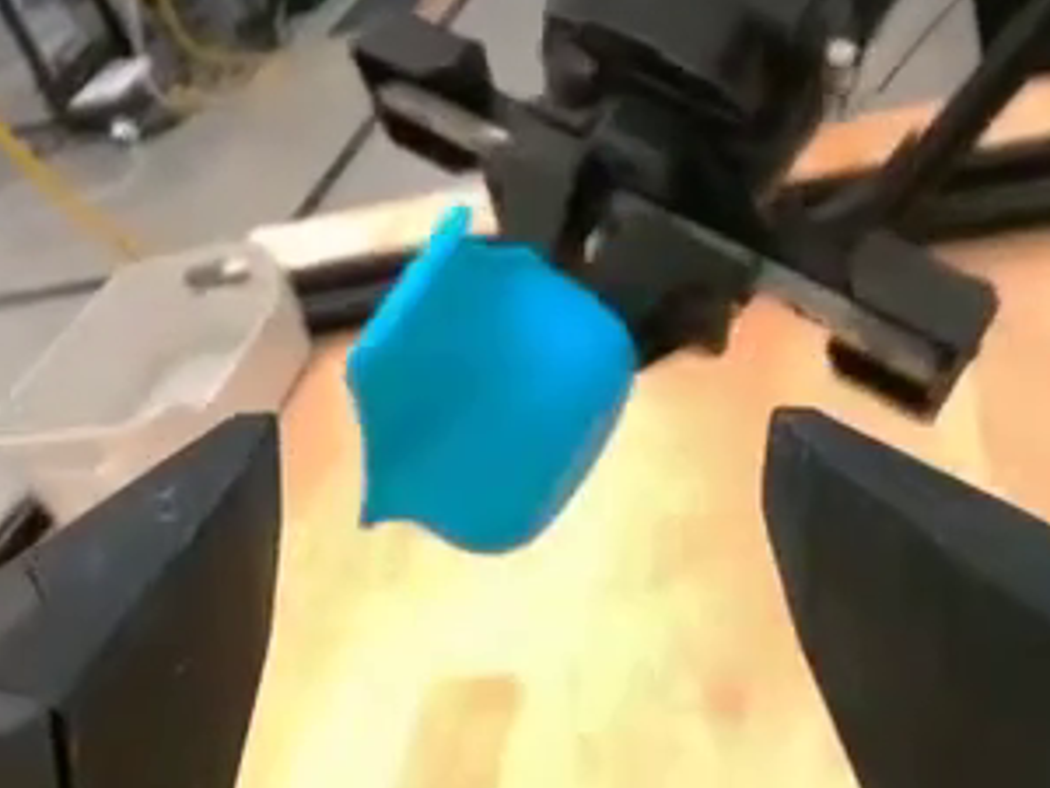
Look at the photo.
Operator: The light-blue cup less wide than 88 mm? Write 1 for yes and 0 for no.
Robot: 1
